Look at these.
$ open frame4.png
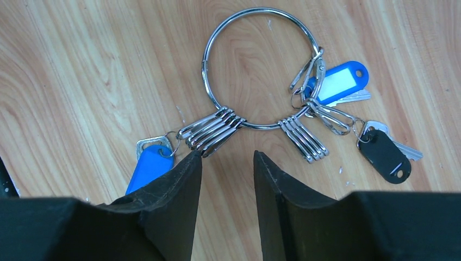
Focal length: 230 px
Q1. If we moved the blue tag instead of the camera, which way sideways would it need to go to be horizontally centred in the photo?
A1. left

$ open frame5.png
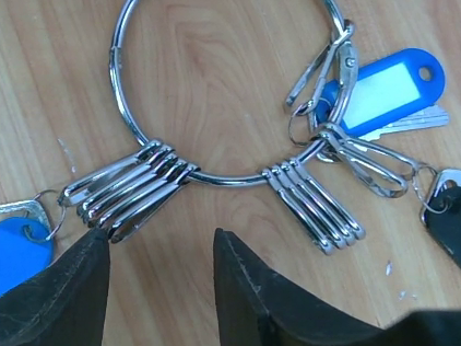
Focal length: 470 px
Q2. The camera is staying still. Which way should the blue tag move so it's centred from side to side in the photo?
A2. left

